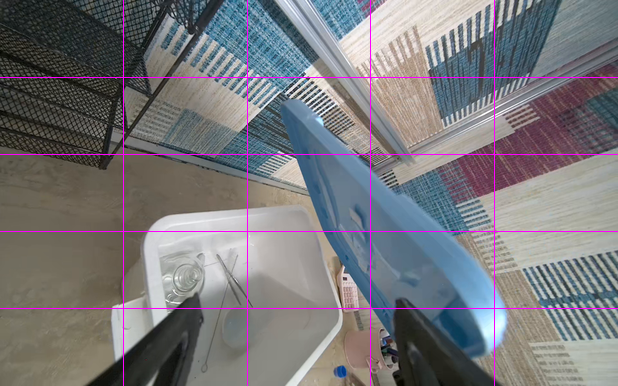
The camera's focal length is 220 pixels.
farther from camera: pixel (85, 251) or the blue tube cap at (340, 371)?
blue tube cap at (340, 371)
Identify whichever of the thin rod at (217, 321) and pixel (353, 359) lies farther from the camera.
pixel (353, 359)
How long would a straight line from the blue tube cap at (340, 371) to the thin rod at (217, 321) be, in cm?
40.2
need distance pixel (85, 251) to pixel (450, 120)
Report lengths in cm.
92.8
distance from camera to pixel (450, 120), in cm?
69.1
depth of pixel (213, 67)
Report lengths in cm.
37.5
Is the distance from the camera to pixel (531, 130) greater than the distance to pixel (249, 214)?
yes
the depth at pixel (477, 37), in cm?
42.6
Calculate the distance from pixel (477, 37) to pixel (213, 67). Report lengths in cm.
51.1
